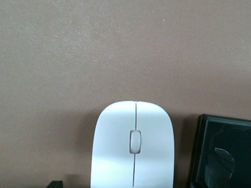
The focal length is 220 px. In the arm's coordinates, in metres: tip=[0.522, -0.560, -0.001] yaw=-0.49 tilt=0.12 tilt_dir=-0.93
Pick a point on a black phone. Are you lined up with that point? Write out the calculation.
Black phone: at (242, 164)
Spot straight below the gripper: (127, 186)
Offset right in the image: about 0.086 m
Offset up in the image: about 0.017 m
Image right, in the arm's axes = (cos(yaw), sin(yaw)) = (cos(-0.49), sin(-0.49)) = (0.882, -0.471)
Image up, in the arm's axes = (-sin(yaw), cos(yaw)) = (0.471, 0.882)
Move = offset right * image right + offset up * image up = 0.086 * (0.882, -0.471) + 0.017 * (0.471, 0.882) = (0.084, -0.026) m
Target = tip + move = (0.522, -0.560) + (0.084, -0.026) = (0.606, -0.586) m
Length of the move = sqrt(0.084^2 + (-0.026)^2) = 0.088 m
Lined up (within 0.02 m)? 0.088 >= 0.02, so no
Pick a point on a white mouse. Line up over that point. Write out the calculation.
White mouse: at (132, 167)
Spot straight below the gripper: (127, 186)
Offset right in the image: about 0.004 m
Offset up in the image: about 0.020 m
Image right, in the arm's axes = (cos(yaw), sin(yaw)) = (cos(-0.49), sin(-0.49)) = (0.882, -0.471)
Image up, in the arm's axes = (-sin(yaw), cos(yaw)) = (0.471, 0.882)
Move = offset right * image right + offset up * image up = 0.004 * (0.882, -0.471) + 0.020 * (0.471, 0.882) = (0.013, 0.016) m
Target = tip + move = (0.522, -0.560) + (0.013, 0.016) = (0.535, -0.544) m
Length of the move = sqrt(0.013^2 + 0.016^2) = 0.021 m
Lined up already (within 0.02 m)? 0.021 >= 0.02, so no
